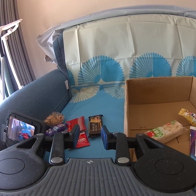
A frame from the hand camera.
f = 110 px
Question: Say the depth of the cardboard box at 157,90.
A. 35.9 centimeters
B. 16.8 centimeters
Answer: A.

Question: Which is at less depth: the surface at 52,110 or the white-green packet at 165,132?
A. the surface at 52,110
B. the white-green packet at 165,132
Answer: B.

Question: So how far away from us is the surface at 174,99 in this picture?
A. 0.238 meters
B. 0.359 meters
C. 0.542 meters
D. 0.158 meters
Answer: B.

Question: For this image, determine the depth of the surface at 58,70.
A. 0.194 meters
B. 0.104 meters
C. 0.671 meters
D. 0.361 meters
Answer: C.

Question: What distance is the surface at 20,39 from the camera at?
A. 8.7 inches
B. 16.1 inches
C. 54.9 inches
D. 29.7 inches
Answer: D.

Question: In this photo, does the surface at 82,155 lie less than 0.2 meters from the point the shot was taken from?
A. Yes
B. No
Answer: B.

